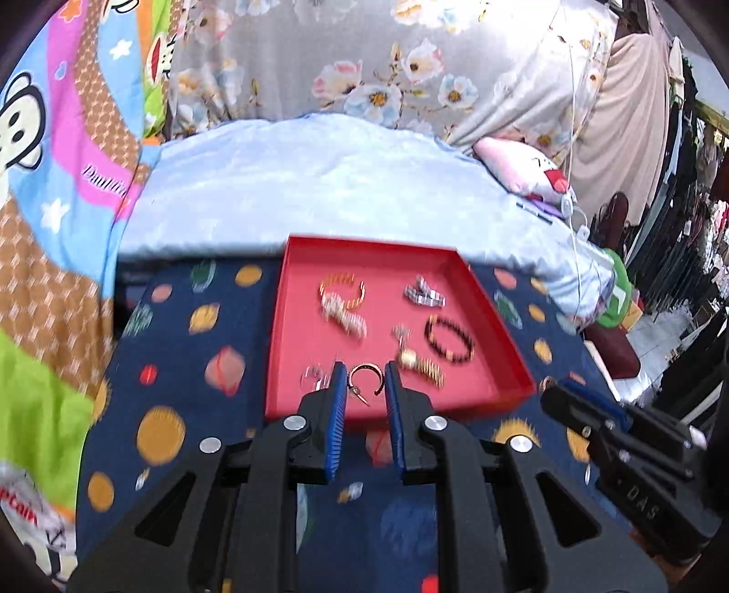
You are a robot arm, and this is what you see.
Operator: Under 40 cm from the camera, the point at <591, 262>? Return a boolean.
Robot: false
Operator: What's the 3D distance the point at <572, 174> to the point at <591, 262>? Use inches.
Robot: 27.2 in
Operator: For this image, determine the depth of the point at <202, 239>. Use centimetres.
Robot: 32.8 cm
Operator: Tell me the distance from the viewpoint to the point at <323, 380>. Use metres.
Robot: 0.256 m
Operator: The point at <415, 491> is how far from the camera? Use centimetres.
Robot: 18.8 cm
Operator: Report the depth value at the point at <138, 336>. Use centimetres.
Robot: 24.1 cm
